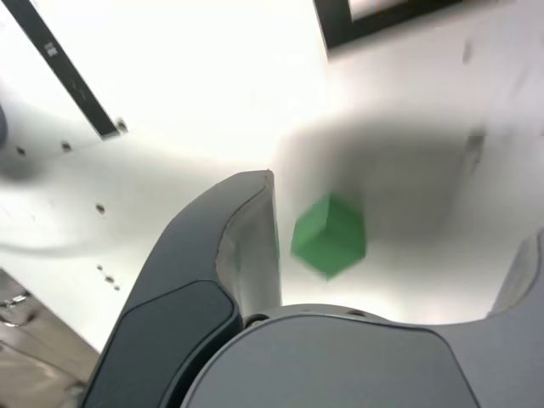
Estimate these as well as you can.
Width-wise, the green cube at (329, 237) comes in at 5.9 centimeters.
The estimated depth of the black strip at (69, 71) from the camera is 23.7 centimeters.
